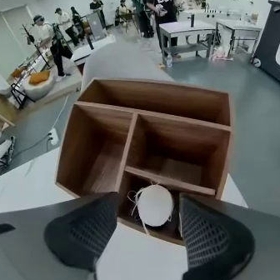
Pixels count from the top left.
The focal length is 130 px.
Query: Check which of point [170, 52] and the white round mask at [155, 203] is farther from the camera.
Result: point [170, 52]
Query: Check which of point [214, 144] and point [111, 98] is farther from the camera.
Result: point [111, 98]
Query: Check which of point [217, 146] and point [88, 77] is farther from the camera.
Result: point [88, 77]
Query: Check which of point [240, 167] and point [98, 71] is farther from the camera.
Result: point [240, 167]
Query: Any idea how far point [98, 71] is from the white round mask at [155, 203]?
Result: approx. 554 millimeters
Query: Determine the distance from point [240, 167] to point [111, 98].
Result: approx. 1103 millimeters
